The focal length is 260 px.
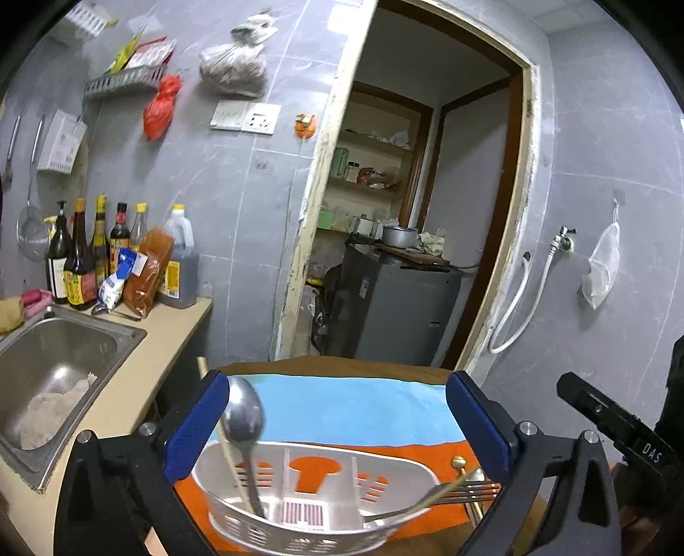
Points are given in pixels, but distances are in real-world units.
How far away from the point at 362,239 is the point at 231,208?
1.351 meters

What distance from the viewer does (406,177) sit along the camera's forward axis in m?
1.891

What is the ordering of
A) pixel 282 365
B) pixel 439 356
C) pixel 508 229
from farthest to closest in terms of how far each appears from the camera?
1. pixel 439 356
2. pixel 508 229
3. pixel 282 365

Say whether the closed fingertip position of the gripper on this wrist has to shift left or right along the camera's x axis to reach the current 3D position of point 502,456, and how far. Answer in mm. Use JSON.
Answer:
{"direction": "right", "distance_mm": 50}

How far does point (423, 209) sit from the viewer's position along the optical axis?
5.933 ft

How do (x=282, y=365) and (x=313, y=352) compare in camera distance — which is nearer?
(x=282, y=365)

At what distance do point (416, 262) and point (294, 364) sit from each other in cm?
95.9

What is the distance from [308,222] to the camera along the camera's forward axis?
68.1 cm

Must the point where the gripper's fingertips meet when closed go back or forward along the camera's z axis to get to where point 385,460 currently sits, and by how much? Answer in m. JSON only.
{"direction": "forward", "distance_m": 0.060}

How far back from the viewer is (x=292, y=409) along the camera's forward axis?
14.50 inches

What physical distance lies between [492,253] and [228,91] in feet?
3.356

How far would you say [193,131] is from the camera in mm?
517

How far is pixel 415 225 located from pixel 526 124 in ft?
4.158

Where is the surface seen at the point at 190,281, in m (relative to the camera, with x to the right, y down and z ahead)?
(-0.375, -0.042, 0.595)

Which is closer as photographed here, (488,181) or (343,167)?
(488,181)

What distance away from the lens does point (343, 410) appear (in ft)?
1.279

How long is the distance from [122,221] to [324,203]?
1606 mm

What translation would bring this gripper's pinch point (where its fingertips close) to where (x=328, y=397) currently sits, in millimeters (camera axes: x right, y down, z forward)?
(-16, 129, 281)

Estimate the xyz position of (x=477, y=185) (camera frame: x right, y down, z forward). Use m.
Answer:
(0.767, -0.620, 1.215)

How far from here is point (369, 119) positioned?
1754 millimetres

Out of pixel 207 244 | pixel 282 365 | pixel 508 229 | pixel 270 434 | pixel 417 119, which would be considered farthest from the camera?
pixel 417 119

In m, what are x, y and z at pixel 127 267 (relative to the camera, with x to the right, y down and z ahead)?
(-0.527, -0.075, 0.499)

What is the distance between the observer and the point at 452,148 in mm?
1470

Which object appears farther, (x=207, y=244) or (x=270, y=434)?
(x=207, y=244)

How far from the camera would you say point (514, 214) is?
30.69 inches

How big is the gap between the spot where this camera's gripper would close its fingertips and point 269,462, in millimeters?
130

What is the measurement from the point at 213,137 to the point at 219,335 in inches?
22.29
